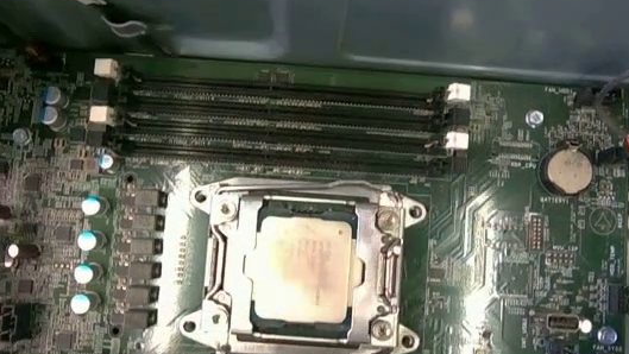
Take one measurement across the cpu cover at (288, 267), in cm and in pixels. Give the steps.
Actual span: about 8.2 cm
Edges: (207, 263), (400, 274)
Span in the image = sqrt((400 - 207)^2 + (274 - 263)^2) = 193 px
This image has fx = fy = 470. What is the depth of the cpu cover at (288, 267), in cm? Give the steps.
Distance = focal length * actual span / span in the image = 470 * 8.2 / 193 = 20.0 cm
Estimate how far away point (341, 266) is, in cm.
19.7
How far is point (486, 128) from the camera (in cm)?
21.1
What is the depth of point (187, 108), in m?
0.207
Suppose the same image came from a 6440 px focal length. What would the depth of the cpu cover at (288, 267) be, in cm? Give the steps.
Distance = focal length * actual span / span in the image = 6440 * 8.2 / 193 = 273.6 cm
